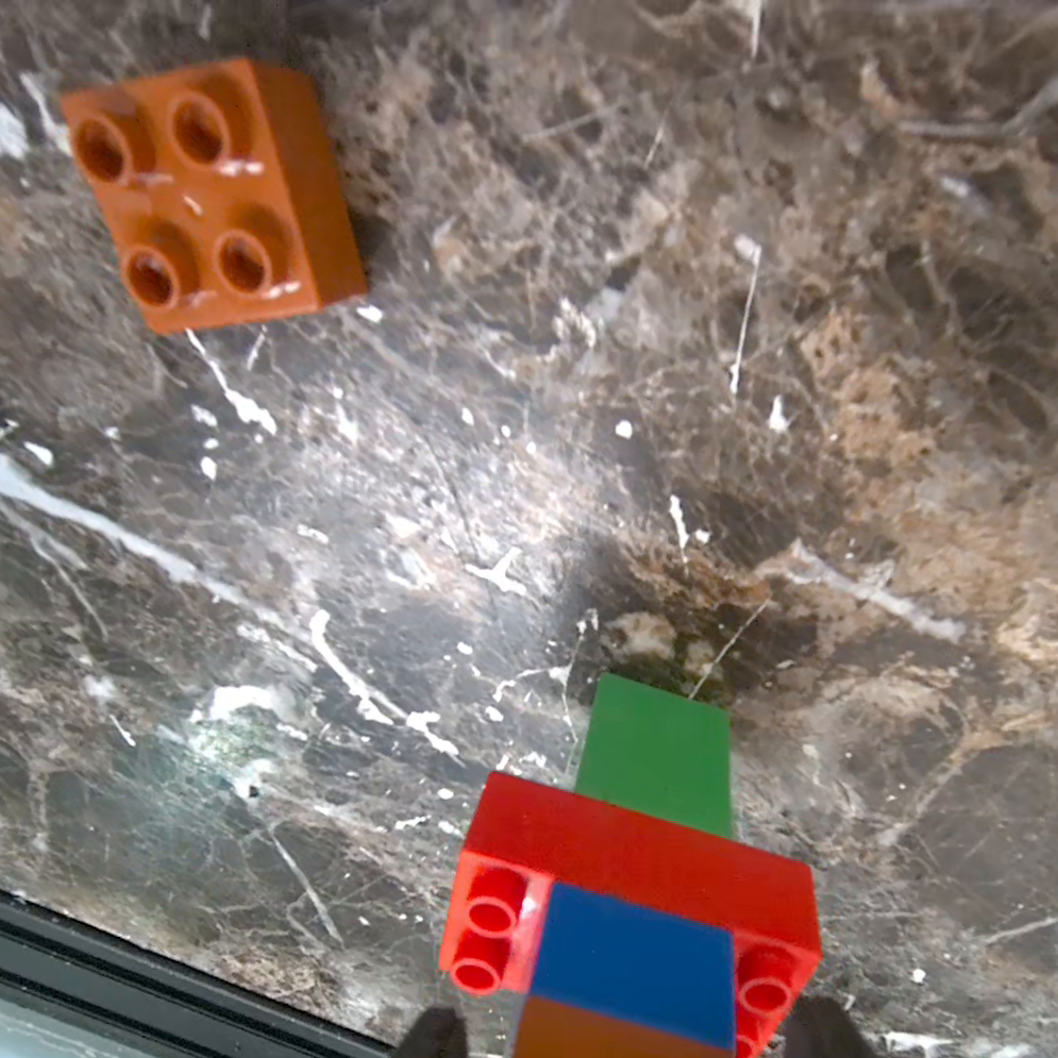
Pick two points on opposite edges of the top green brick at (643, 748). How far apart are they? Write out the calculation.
Physical size ≈ 3.1 cm
Edges: (588, 732), (730, 774)
Size in the image = √((730 − 588)² + (774 − 732)²) = 148 px
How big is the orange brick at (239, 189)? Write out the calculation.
Physical size ≈ 3.6 cm
Edges: (107, 224), (335, 165)
Size in the image = √((335 − 107)² + (224 − 165)²) = 236 px
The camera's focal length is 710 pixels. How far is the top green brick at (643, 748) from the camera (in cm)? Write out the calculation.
Distance from the camera = focal length × physical size / size in the image = 710 × 3.1 / 148 = 14.9 cm
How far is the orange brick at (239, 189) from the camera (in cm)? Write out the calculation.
Distance from the camera = focal length × physical size / size in the image = 710 × 3.6 / 236 = 10.8 cm
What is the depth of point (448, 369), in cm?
13.8
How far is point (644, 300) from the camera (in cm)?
12.9
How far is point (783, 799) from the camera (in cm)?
18.2
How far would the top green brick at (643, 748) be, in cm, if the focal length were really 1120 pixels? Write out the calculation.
Distance from the camera = focal length × physical size / size in the image = 1120 × 3.1 / 148 = 23.5 cm
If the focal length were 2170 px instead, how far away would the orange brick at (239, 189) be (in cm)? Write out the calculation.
Distance from the camera = focal length × physical size / size in the image = 2170 × 3.6 / 236 = 33.1 cm
